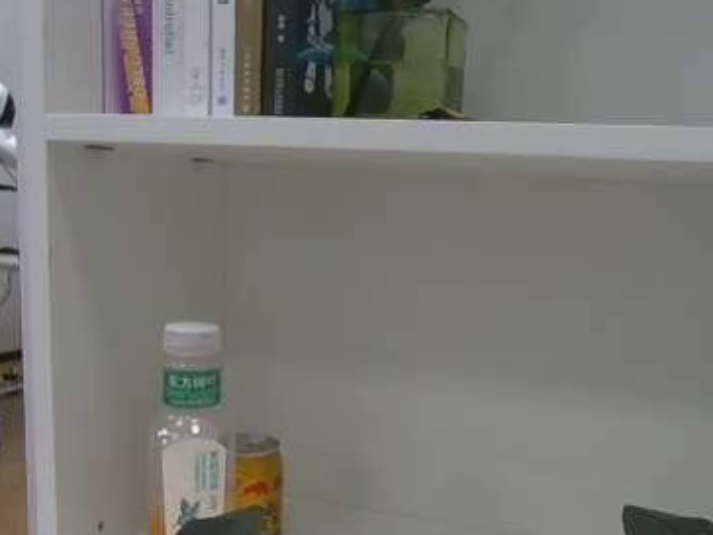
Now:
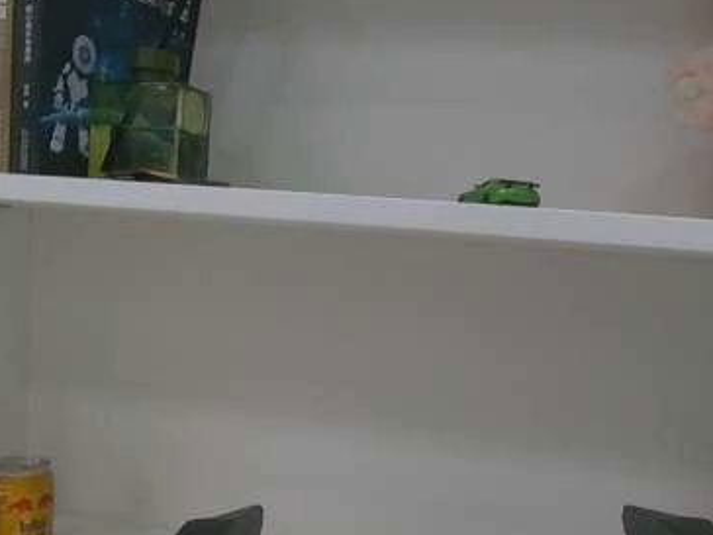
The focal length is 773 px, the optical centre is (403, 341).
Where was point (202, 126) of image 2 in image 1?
[461, 58]
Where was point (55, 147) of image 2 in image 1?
[308, 88]
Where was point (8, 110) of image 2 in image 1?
[259, 47]
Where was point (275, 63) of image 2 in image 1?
out of view
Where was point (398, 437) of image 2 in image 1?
[656, 408]
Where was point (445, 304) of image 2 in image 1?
out of view
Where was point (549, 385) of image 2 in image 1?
out of view
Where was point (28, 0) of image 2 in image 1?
out of view
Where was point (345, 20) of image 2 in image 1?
out of view
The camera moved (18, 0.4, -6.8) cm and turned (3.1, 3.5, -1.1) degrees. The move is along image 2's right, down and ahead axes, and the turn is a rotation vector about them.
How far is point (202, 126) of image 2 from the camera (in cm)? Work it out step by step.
Match in image 1: (461, 58)
Lens distortion: small
Corrected for the turn = (461, 58) rotated by (-3.1, -3.5, 1.1) degrees = (418, 106)
Shift in x = 418 - 202 = 216 px
Pixels from centre = 418 - 403 = 15 px
Depth = (focal length * move right - pixels from centre * move ahead) / shift = (773 * 18 - 15 * (-6.8)) / 216 = (13914 - (-102)) / 216 = 14016 / 216 = 64.9 cm
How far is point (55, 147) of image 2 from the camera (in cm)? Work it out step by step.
Match in image 1: (308, 88)
Lens distortion: small
Corrected for the turn = (308, 88) rotated by (-3.1, -3.5, 1.1) degrees = (266, 129)
Shift in x = 266 - 55 = 211 px
Pixels from centre = 266 - 403 = -137 px
Depth = (focal length * move right - pixels from centre * move ahead) / shift = (773 * 18 - (-137) * (-6.8)) / 211 = (13914 - 931.6) / 211 = 12982.4 / 211 = 61.5 cm
